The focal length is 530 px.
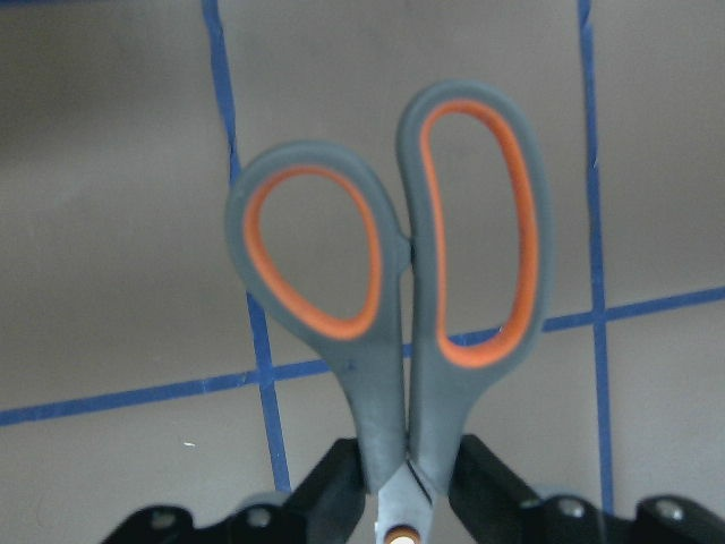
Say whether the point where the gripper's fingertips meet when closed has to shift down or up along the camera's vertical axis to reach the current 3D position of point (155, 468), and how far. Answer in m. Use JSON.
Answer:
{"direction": "down", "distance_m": 0.070}

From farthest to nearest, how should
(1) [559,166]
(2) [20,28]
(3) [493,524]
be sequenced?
(1) [559,166]
(2) [20,28]
(3) [493,524]

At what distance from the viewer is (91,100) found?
1.011 ft

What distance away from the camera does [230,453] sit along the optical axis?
0.350 m

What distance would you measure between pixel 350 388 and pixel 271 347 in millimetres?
220

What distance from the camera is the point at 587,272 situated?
14.72 inches

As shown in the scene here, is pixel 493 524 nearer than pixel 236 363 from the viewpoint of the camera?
Yes

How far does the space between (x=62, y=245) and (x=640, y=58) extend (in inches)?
15.53

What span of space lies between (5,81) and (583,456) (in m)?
0.455

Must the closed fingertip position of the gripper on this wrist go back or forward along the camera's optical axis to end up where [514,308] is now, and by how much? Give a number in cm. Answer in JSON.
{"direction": "forward", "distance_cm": 16.3}

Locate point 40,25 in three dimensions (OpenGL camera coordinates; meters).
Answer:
(-0.185, 0.141, -0.298)

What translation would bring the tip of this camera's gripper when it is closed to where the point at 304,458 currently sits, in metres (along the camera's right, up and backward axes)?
(-0.053, -0.069, -0.198)

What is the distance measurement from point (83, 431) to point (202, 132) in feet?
0.664

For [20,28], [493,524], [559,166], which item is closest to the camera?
[493,524]

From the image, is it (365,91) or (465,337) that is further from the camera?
(465,337)

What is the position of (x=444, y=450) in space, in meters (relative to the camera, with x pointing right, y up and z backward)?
(0.020, -0.045, -0.133)

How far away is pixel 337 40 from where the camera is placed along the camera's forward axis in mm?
326

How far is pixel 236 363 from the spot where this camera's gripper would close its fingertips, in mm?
205

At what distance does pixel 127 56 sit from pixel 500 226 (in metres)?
0.255

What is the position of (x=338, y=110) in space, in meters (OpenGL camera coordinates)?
(-0.017, 0.102, -0.331)

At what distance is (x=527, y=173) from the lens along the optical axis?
336 millimetres

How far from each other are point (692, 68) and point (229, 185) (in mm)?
328

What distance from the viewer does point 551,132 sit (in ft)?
1.166

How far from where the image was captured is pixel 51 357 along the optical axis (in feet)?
1.061

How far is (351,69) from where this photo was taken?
329 mm

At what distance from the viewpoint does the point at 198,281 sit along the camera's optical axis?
332mm
